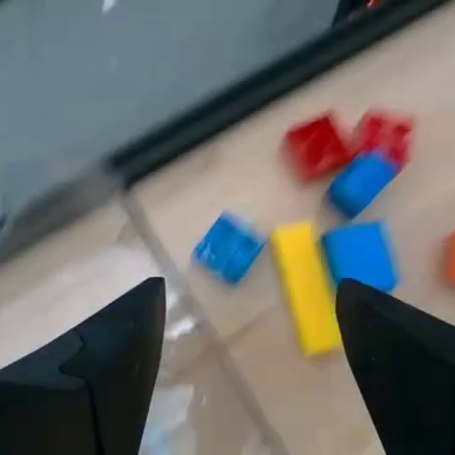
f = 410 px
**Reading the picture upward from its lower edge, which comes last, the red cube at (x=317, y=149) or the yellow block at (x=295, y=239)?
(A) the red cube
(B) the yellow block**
A

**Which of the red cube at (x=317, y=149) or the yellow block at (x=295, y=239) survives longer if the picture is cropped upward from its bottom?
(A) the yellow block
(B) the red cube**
B

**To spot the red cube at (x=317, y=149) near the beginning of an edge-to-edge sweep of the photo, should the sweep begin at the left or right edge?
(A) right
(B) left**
A

